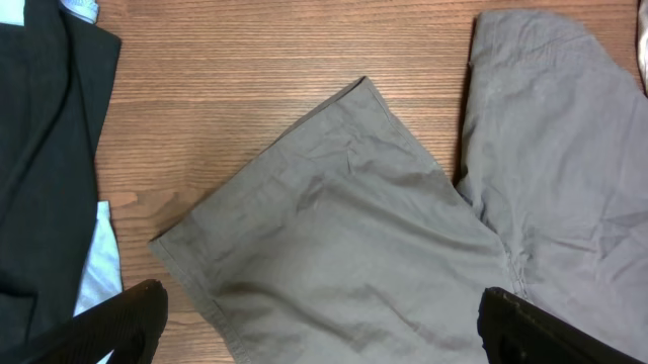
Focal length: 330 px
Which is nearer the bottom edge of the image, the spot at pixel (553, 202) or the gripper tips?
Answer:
The gripper tips are nearer the bottom of the image than the spot at pixel (553, 202).
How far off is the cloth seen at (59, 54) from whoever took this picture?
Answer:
Roughly 11.3 inches.
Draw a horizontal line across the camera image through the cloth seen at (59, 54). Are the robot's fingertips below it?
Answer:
Yes.
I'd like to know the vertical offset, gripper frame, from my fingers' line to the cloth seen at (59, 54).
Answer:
1.9 inches up relative to the gripper axis.
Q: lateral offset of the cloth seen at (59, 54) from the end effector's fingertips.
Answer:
Roughly 9.2 inches left for the cloth seen at (59, 54).
